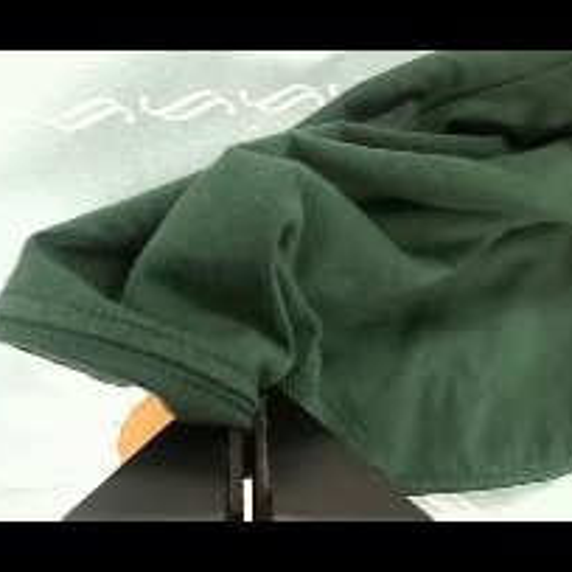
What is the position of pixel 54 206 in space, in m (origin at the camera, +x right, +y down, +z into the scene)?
(-0.072, -0.025, 0.206)

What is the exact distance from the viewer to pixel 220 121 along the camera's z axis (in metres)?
0.226

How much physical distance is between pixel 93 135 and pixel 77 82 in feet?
0.054

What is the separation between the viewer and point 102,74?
0.679 feet

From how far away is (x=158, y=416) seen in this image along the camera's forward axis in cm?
23.1

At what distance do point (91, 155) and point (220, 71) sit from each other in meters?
0.052

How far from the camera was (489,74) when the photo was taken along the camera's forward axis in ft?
0.793

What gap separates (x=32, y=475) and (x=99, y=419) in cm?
2.7

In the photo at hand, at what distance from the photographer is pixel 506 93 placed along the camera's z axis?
24.3 centimetres

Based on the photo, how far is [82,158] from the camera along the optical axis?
0.208 metres

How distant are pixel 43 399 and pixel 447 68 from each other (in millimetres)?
176

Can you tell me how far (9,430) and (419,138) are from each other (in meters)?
0.166

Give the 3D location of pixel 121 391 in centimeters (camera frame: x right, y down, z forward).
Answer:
(-5.5, 3.5, 22.4)

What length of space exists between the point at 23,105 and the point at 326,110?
3.92 inches

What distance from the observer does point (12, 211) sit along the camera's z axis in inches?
7.89

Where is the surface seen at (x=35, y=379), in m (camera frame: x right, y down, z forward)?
(-0.080, 0.030, 0.211)

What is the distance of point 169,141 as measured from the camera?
0.720ft

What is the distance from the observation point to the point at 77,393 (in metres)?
0.218
